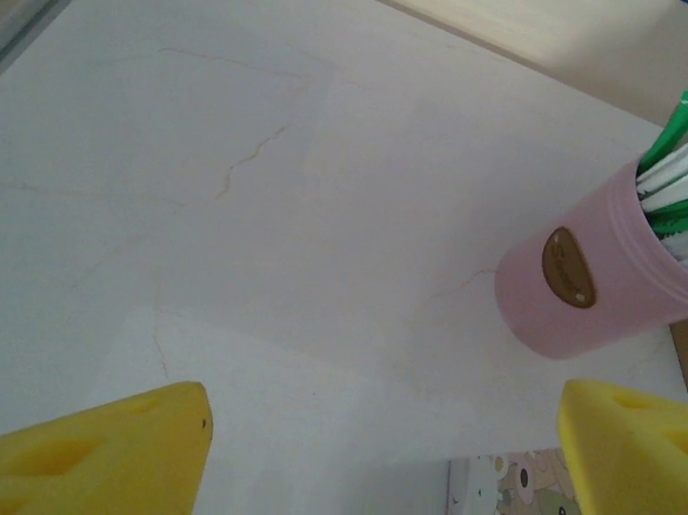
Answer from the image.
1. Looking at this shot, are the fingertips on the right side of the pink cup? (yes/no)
no
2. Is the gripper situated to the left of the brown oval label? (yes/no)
yes
